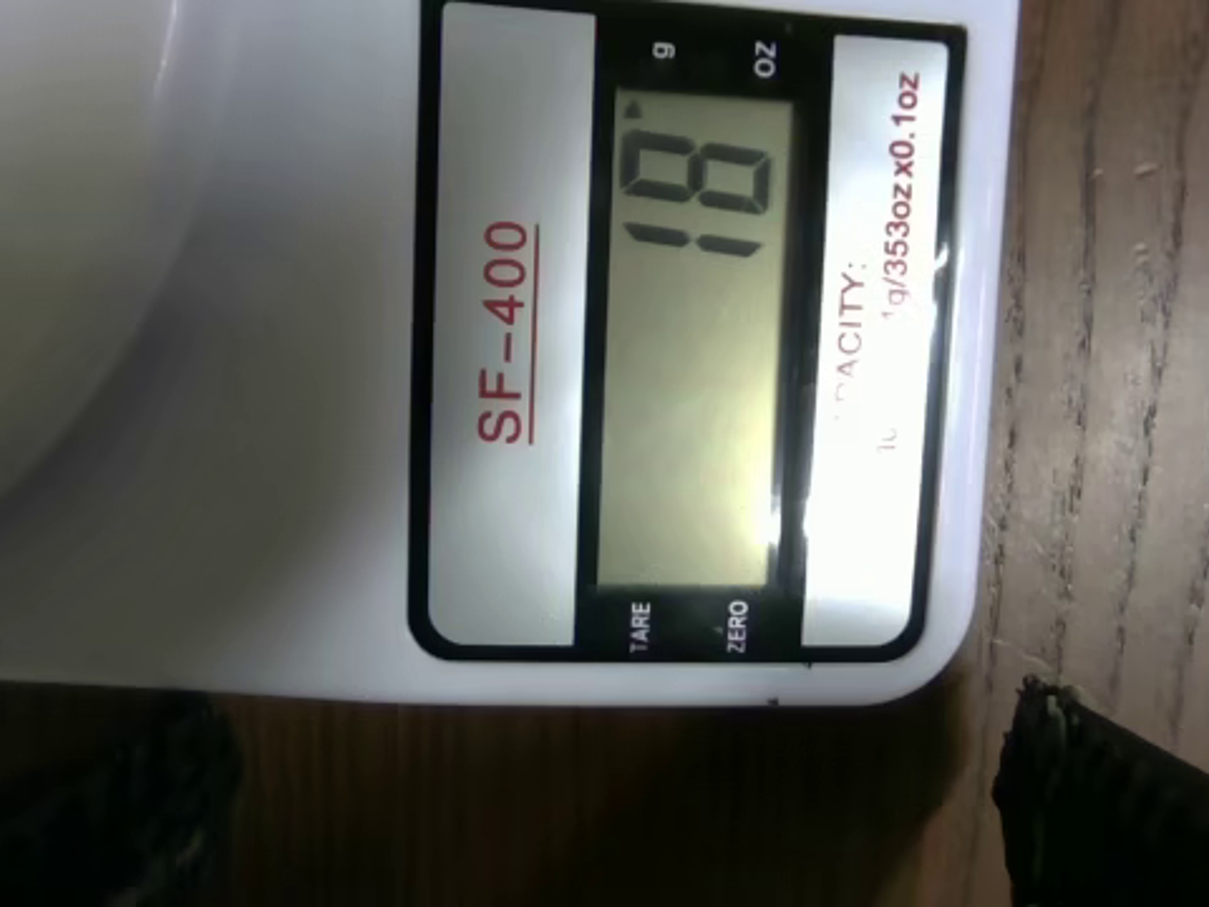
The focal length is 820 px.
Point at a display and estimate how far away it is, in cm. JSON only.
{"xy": [688, 517], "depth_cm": 8.8}
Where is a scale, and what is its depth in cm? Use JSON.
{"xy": [527, 437], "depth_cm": 8.7}
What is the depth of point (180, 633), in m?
0.088
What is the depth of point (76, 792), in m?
0.072
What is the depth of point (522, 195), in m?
0.085
